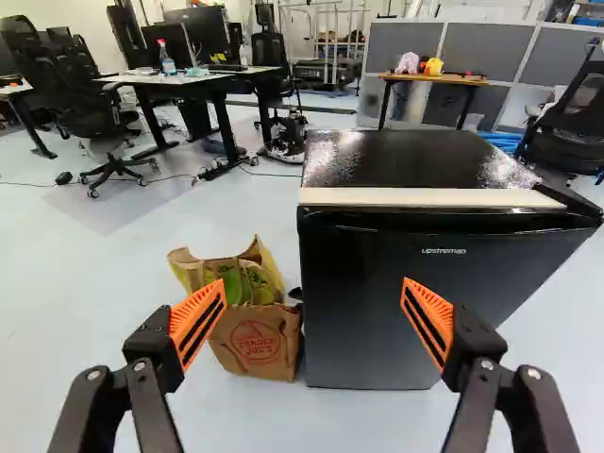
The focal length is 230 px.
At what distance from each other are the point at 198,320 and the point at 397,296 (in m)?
0.384

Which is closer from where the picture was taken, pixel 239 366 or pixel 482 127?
pixel 239 366

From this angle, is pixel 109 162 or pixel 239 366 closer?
pixel 239 366

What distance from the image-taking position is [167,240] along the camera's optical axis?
146.9 centimetres

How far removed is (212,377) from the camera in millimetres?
852

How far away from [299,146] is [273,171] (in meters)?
0.427

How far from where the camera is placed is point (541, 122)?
1.431 meters

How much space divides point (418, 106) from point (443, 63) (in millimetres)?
479

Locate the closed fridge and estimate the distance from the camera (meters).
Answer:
(363, 321), 0.498 meters

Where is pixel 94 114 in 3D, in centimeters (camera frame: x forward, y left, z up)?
(161.2, 159.1, 88.8)

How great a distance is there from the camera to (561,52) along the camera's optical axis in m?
2.016

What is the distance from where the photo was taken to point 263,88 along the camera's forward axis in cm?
217.1

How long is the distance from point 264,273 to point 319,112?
3765 millimetres

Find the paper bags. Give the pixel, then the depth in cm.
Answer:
[253, 341], 79.0 cm

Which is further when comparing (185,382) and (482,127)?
(482,127)

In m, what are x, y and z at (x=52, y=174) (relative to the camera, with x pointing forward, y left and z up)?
(2.306, 2.748, 0.650)

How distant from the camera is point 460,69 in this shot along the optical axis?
7.936 ft

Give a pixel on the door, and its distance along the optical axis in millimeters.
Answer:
(377, 275), 395 millimeters

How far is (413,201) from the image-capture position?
0.350 m

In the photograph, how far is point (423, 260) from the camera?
1.208 ft
